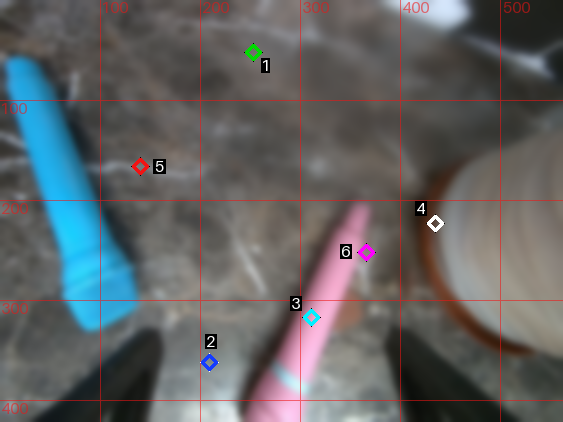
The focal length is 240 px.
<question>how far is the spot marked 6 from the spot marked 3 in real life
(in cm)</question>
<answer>10.0 cm</answer>
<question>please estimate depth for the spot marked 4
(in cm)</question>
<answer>26.7 cm</answer>
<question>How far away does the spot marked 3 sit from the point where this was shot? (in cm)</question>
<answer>21.9 cm</answer>
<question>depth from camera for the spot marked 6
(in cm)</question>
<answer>27.4 cm</answer>
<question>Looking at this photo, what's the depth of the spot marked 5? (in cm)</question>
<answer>23.4 cm</answer>
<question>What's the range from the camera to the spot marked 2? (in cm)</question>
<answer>22.4 cm</answer>
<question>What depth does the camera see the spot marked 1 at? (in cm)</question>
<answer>27.9 cm</answer>
